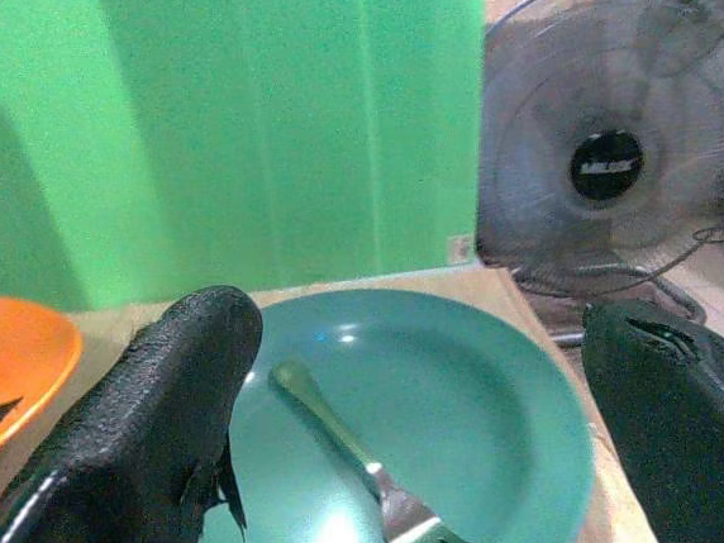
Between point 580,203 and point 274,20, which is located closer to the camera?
point 274,20

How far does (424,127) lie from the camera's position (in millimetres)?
391

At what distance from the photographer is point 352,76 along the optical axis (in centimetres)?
37.0

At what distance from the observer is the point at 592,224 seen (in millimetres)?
732

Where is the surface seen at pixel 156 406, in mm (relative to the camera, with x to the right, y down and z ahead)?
(-25, 17, 64)

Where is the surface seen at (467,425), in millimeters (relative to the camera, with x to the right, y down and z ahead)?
(57, 83, 276)

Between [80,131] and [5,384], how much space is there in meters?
0.189

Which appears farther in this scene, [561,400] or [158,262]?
[158,262]

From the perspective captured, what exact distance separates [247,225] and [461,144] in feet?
0.592

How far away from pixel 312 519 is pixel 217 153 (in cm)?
26.4

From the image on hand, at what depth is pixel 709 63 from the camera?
25.05 inches

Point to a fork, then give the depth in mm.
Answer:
[362, 462], 259 mm

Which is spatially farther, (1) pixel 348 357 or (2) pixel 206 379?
(1) pixel 348 357

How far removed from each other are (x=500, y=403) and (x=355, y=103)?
233 millimetres

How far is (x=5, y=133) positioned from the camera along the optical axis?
1.214 feet

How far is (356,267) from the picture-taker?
44.3 centimetres

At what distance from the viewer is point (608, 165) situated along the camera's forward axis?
26.22 inches

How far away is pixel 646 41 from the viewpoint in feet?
2.070
